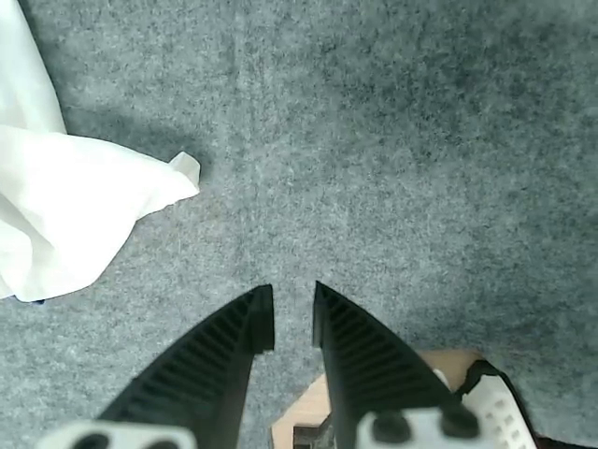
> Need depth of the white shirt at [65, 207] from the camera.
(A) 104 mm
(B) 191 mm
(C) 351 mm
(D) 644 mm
(B) 191 mm
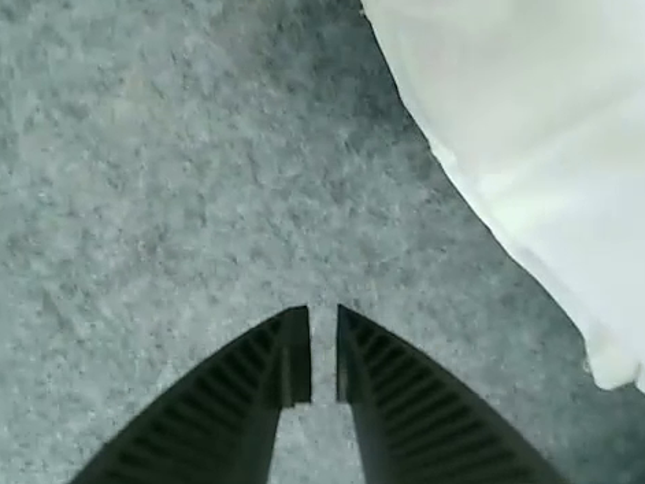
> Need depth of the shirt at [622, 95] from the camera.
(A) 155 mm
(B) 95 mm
(A) 155 mm
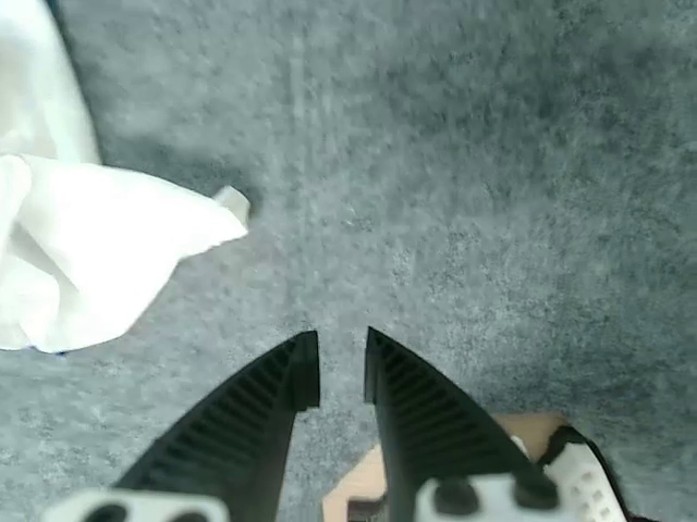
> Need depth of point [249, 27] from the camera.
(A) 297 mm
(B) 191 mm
(B) 191 mm
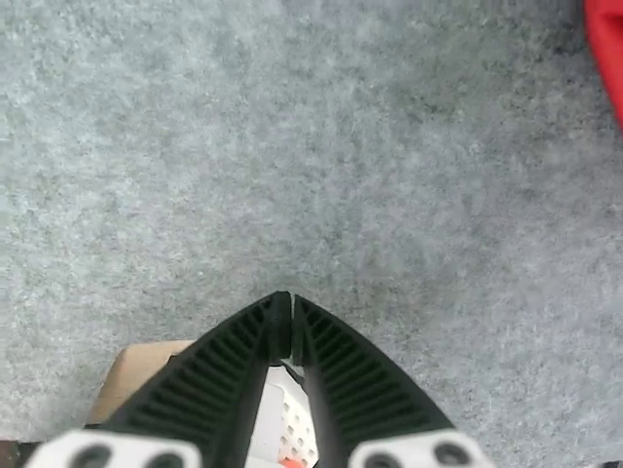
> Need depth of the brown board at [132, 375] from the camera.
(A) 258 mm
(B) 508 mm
(A) 258 mm
